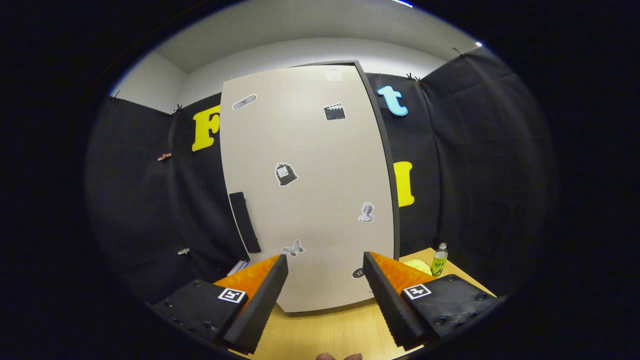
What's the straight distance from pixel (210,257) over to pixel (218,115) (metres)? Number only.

0.933

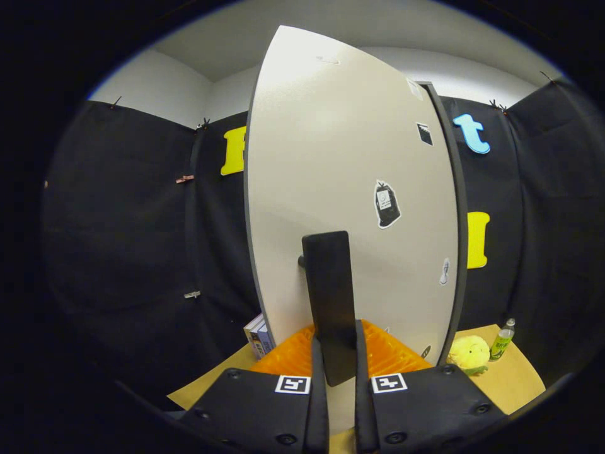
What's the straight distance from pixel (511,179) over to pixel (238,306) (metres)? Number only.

1.559

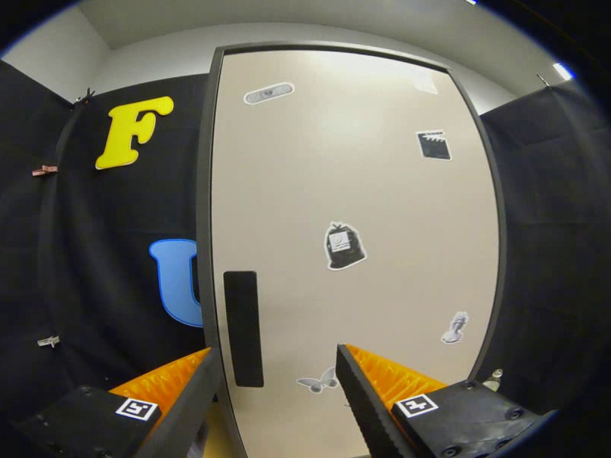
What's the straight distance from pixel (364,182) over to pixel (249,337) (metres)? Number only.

0.225

